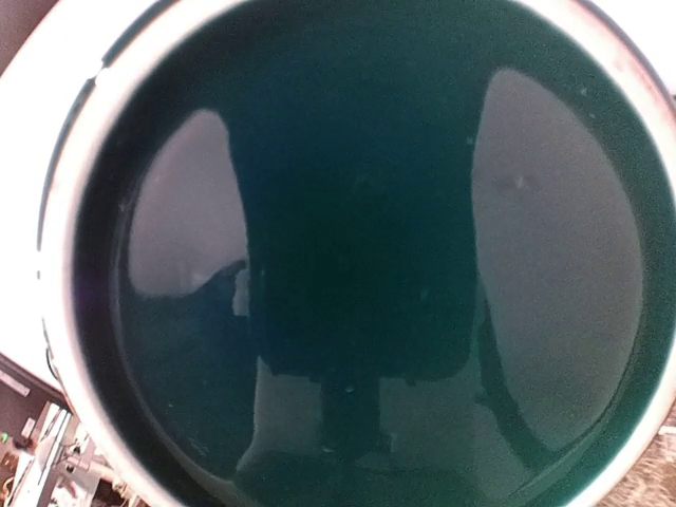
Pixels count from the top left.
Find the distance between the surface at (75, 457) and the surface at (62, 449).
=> 41 mm
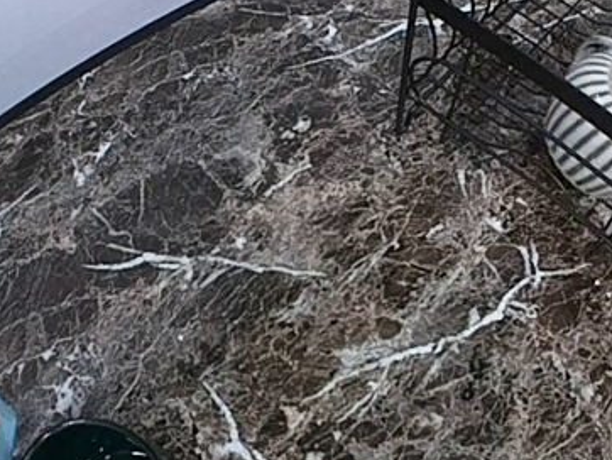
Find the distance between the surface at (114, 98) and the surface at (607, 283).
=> 417 mm
